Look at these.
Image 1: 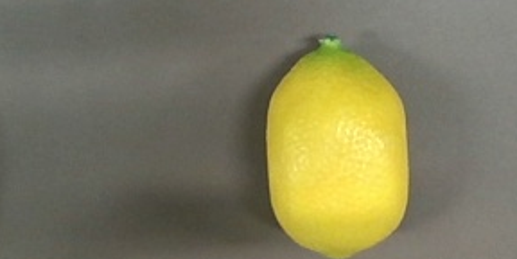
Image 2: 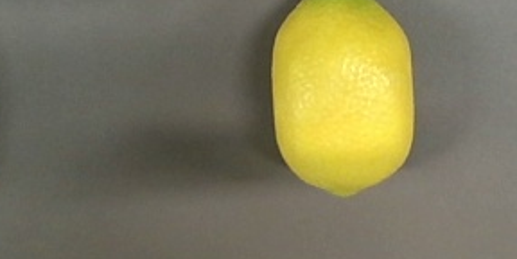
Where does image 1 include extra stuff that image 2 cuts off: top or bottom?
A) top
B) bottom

A) top

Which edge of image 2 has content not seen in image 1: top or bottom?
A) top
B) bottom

B) bottom

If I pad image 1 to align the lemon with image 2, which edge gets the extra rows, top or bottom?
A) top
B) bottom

B) bottom

